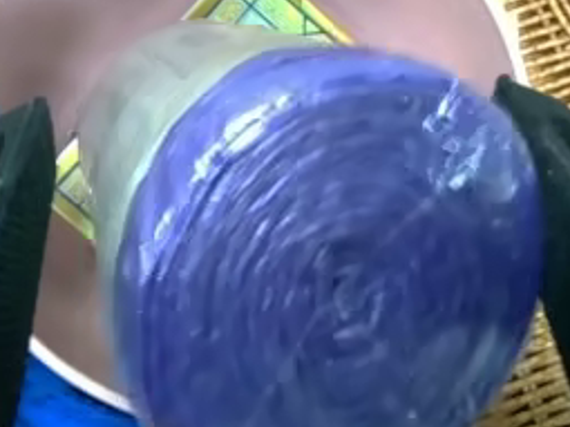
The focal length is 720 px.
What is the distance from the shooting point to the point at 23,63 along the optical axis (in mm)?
192

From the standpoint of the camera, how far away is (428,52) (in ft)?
0.725

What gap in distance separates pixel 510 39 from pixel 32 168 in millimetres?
138

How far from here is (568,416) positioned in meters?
0.264

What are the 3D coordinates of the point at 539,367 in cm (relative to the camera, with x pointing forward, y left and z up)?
(26.5, -8.7, -5.2)

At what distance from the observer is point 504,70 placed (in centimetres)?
19.8

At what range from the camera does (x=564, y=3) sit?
10.61 inches

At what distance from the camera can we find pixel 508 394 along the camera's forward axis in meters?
0.262

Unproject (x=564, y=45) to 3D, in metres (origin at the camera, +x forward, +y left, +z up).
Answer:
(0.277, -0.104, 0.063)

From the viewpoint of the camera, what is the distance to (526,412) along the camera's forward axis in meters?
0.262

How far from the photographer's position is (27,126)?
0.110 metres

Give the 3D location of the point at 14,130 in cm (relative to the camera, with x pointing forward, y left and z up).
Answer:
(10.8, 4.2, 1.3)

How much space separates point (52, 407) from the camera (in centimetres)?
17.4
